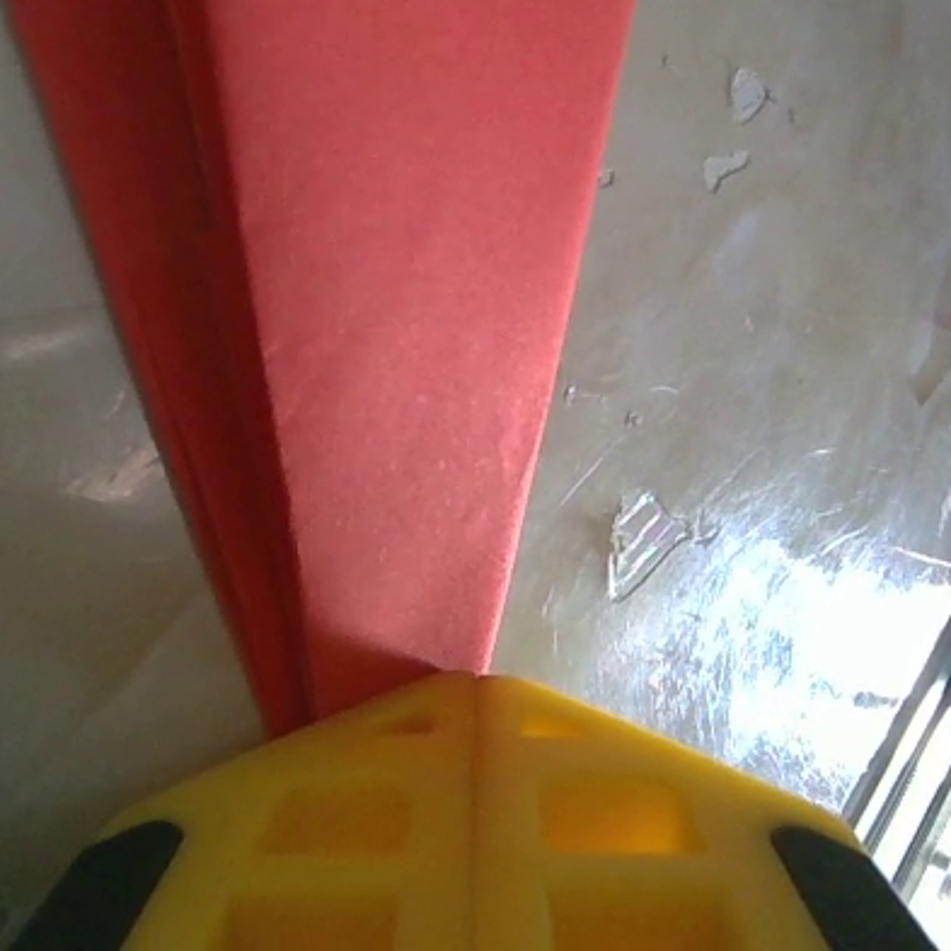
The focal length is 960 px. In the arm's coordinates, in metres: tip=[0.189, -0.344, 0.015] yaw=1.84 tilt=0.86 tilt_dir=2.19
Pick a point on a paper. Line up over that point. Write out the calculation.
Paper: pixel (412, 226)
Going straight down, the gripper lands at: (448, 712)
Gap right in the image ≈ -0.009 m
Gap up in the image ≈ 0.048 m
Image right, in the arm's axes = (cos(yaw), sin(yaw)) = (cos(1.84), sin(1.84)) = (-0.266, 0.964)
Image up, in the arm's axes = (-sin(yaw), cos(yaw)) = (-0.964, -0.266)
Move = gap right × image right + gap up × image up = -0.009 × (-0.266, 0.964) + 0.048 × (-0.964, -0.266) = (-0.044, -0.021) m
Target = tip + move = (0.189, -0.344) + (-0.044, -0.021) = (0.145, -0.365) m
Distance to move = √((-0.044)² + (-0.021)²) = 0.049 m
Already lined up (within 0.02 m)? 0.049 ≥ 0.02, so no
